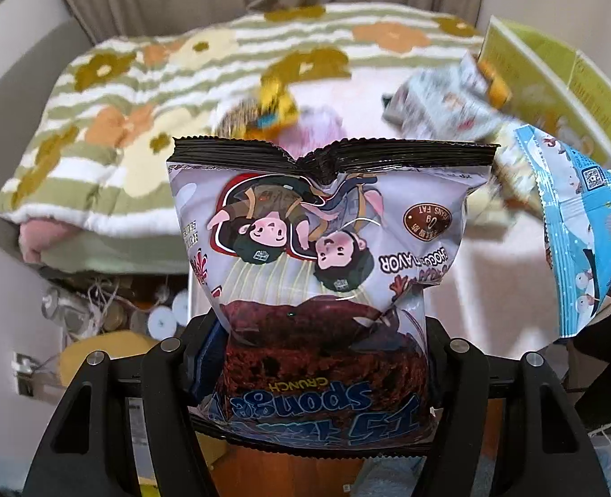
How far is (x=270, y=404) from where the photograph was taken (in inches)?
2.83

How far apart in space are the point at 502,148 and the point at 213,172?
0.270 meters

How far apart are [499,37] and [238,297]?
0.470 m

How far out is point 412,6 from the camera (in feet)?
3.110

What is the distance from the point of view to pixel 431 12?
2.868ft

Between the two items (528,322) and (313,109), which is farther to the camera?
(313,109)

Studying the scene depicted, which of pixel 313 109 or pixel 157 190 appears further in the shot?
pixel 157 190

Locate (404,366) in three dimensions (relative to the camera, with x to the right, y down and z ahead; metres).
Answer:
(0.028, 0.034, 0.070)

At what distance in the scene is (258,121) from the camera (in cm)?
26.3

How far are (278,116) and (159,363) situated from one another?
0.828ft

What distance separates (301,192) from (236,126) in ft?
0.756

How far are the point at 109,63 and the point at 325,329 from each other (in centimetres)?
136.3

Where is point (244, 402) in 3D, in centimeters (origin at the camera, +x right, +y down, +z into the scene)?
(-1.9, 4.7, 7.3)

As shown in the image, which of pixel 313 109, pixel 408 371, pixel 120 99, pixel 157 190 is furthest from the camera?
pixel 120 99

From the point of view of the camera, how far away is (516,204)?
0.676 feet

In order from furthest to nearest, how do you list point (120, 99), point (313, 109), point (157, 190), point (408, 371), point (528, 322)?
point (120, 99) > point (157, 190) > point (313, 109) > point (528, 322) > point (408, 371)

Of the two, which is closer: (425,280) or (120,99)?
(425,280)

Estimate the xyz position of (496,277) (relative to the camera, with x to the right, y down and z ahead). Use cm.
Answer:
(18.8, 3.3, 22.5)

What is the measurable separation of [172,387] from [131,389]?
21mm

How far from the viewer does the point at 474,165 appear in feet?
0.263

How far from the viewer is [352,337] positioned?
72mm

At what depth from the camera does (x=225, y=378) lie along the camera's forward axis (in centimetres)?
7.4

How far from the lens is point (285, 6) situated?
970 millimetres
